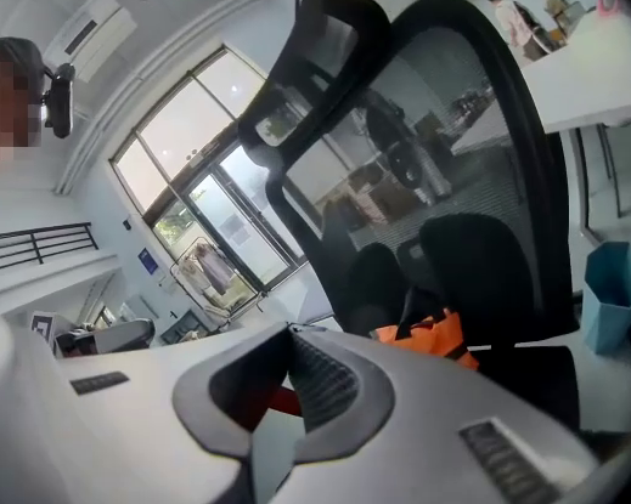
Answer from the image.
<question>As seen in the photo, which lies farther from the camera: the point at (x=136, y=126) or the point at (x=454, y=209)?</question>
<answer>point at (x=136, y=126)</answer>
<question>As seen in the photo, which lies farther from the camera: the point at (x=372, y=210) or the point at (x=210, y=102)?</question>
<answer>point at (x=210, y=102)</answer>
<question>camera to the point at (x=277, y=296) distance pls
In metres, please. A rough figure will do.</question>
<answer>3.3</answer>
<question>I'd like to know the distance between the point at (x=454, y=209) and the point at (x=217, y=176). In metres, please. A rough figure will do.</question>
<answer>3.4</answer>
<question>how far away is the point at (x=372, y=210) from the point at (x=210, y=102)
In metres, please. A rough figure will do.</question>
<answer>3.9</answer>
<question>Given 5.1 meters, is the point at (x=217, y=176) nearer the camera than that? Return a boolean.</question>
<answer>True</answer>
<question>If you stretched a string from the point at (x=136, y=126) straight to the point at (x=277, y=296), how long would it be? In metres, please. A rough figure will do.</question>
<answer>4.6</answer>
